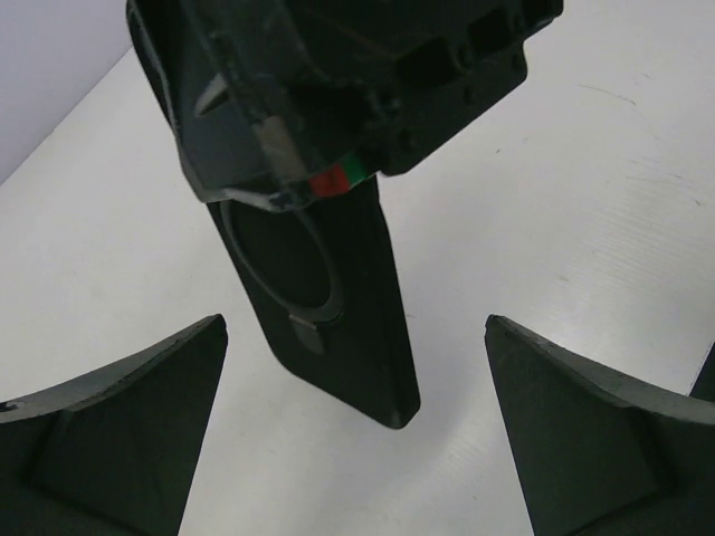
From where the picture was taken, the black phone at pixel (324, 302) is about 13.5cm away.
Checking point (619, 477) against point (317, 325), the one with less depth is point (619, 477).
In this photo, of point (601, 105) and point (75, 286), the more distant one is point (75, 286).
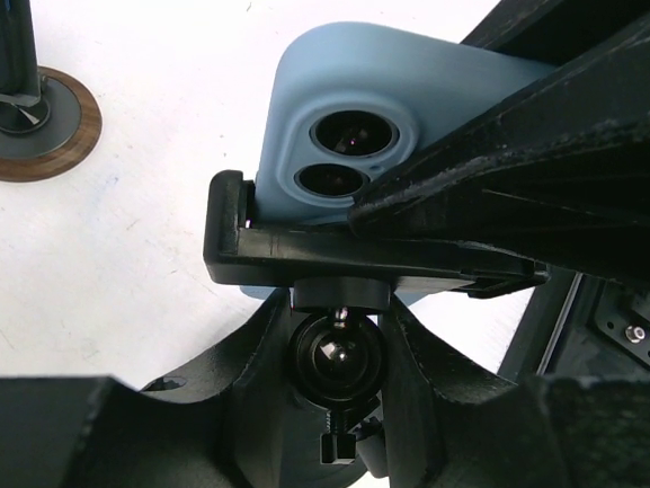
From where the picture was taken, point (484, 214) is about 7.7cm away.
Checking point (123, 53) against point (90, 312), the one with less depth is point (90, 312).
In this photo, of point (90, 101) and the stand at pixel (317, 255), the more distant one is point (90, 101).
